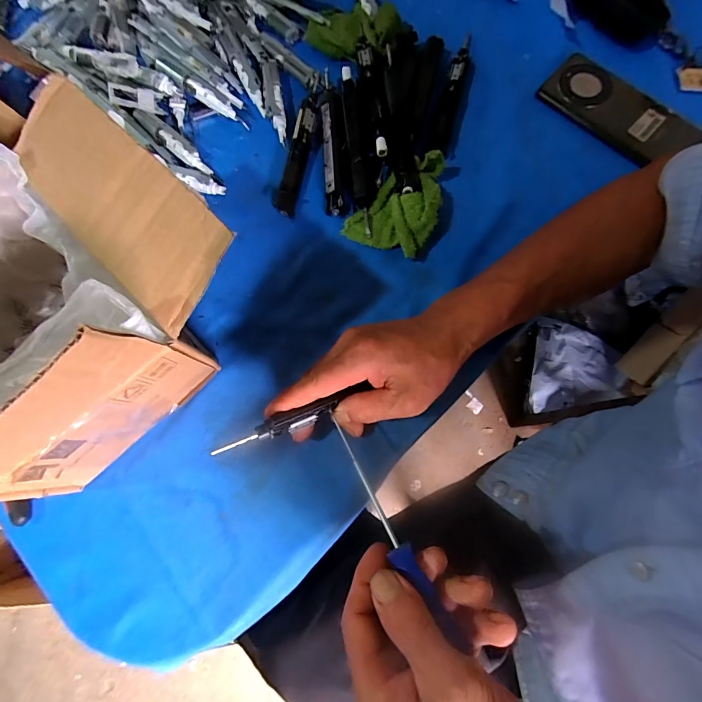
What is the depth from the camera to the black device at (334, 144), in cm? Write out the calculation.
Edges: (330, 87), (339, 217)
Real span across the view ≈ 13.3 cm
Apparent span = sqrt((339 - 330)^2 + (217 - 87)^2) = 130 px
Focal length ≈ 370 px
Depth = focal length * real span / apparent span = 370 * 13.3 / 130 = 37.9 cm
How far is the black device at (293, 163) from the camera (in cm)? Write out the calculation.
Edges: (313, 94), (282, 213)
Real span across the view ≈ 12.6 cm
Apparent span = sqrt((313 - 282)^2 + (213 - 94)^2) = 123 px
Depth = focal length * real span / apparent span = 370 * 12.6 / 123 = 37.9 cm
